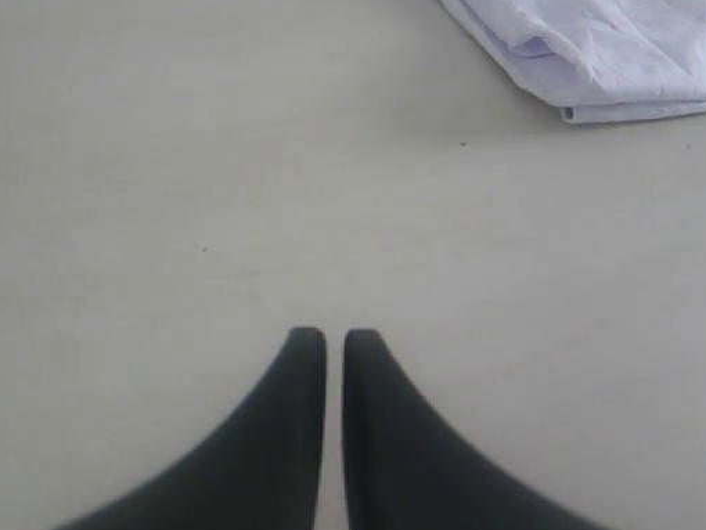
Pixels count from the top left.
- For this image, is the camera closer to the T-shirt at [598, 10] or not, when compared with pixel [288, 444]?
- No.
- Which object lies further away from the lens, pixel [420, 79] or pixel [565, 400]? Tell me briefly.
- Pixel [420, 79], I'd say.
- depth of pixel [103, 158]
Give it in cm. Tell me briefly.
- 34.2cm or so.
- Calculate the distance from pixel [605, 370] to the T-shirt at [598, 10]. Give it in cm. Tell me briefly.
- About 31.7cm apart.
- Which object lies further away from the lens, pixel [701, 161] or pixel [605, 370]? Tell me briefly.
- I think pixel [701, 161].
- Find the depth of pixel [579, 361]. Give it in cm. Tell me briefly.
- It's about 32.9cm away.
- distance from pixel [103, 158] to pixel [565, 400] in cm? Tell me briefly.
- Around 25.2cm, point to point.
